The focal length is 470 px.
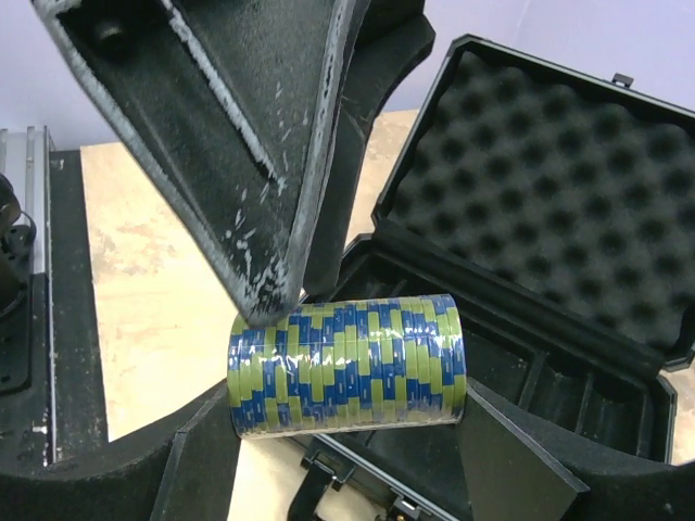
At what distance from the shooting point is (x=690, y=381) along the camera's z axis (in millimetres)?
464

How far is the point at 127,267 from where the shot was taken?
0.487m

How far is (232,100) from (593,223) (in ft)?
1.380

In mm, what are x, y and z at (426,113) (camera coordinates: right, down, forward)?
(79, -147, 472)

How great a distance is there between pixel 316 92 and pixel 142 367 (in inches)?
14.62

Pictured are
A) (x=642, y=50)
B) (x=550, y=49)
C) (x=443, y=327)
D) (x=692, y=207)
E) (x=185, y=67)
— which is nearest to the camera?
(x=185, y=67)

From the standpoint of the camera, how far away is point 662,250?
1.376 ft

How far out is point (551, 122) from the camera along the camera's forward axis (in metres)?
0.449

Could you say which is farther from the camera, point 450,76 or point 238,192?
point 450,76

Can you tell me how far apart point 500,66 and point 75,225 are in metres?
0.477

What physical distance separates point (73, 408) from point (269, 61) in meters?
0.378

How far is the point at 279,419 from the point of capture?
13.1 centimetres

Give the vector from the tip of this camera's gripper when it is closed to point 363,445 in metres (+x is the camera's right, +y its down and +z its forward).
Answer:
(0.011, 0.101, 0.206)

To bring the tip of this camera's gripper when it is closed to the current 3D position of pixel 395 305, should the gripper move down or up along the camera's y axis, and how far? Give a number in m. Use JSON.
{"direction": "up", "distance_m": 0.024}

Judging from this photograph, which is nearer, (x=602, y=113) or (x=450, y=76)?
(x=602, y=113)

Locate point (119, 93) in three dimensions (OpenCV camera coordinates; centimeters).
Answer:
(-4.8, -3.5, 10.0)

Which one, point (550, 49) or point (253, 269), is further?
point (550, 49)

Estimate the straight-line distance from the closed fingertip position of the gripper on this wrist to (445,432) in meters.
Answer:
0.278

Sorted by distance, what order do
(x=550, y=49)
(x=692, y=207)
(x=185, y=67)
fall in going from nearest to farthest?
(x=185, y=67), (x=692, y=207), (x=550, y=49)

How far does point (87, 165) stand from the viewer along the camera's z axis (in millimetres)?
594

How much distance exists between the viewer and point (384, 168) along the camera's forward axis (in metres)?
0.661

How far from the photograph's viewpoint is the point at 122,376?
0.403m

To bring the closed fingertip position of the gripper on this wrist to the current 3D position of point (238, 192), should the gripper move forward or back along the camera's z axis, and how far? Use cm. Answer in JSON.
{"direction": "back", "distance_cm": 3.8}

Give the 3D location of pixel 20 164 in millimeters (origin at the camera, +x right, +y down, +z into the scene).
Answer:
(-392, -115, 568)

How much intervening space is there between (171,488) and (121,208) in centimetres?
52.9

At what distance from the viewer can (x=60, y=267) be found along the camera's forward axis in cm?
47.7

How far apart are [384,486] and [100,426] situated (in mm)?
228
